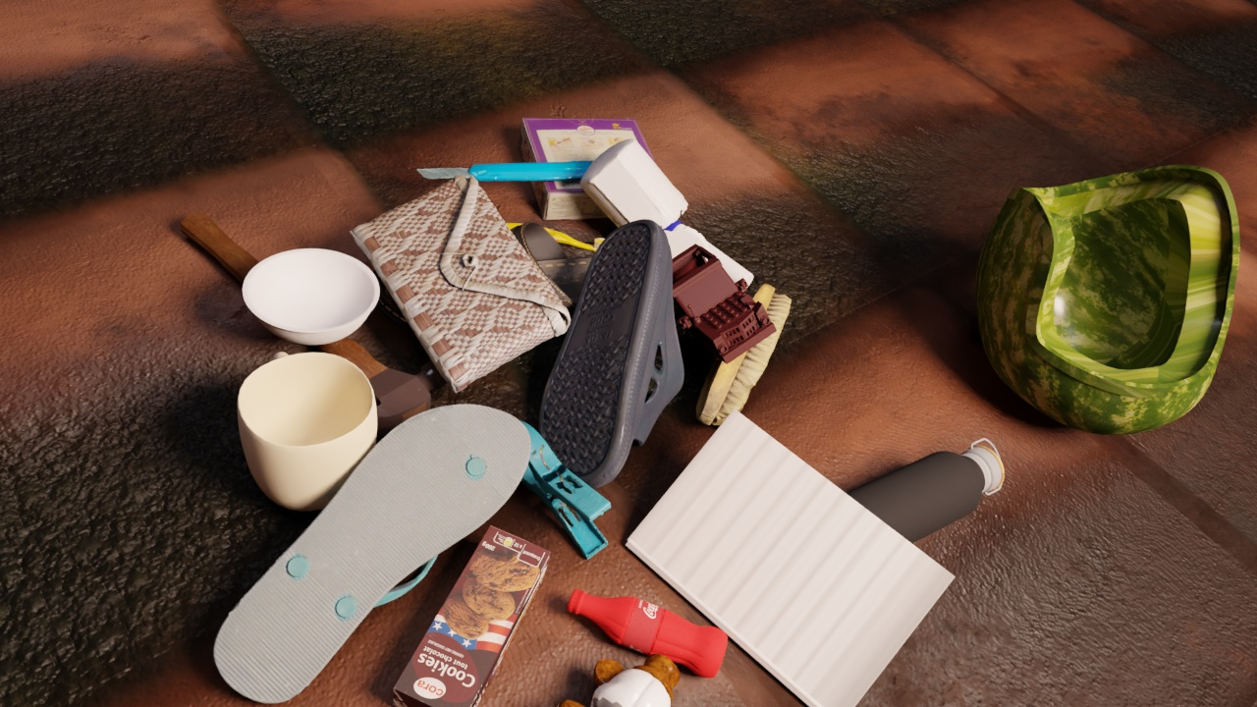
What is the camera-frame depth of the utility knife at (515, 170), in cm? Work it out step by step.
Opposite edges: (420, 174), (586, 170)
Real size across the line of sight ~ 17.9 cm
Apparent size = sqrt((586 - 420)**2 + (174 - 170)**2) = 166 px
Focal length ~ 900 px
Depth = focal length * real size / apparent size = 900 * 17.9 / 166 = 97.0 cm
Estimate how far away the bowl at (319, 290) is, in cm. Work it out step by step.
Opposite edges: (242, 296), (379, 296)
Real size across the line of sight ~ 11.9 cm
Apparent size = 379 - 242 = 137 px
Depth = focal length * real size / apparent size = 900 * 11.9 / 137 = 78.2 cm
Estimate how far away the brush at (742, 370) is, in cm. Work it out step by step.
Opposite edges: (782, 294), (706, 424)
Real size across the line of sight ~ 14.6 cm
Apparent size = sqrt((782 - 706)**2 + (424 - 294)**2) = 151 px
Depth = focal length * real size / apparent size = 900 * 14.6 / 151 = 87.0 cm
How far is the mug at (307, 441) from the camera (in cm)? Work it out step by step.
Opposite edges: (307, 352), (307, 511)
Real size across the line of sight ~ 12.3 cm
Apparent size = 511 - 352 = 159 px
Depth = focal length * real size / apparent size = 900 * 12.3 / 159 = 69.6 cm
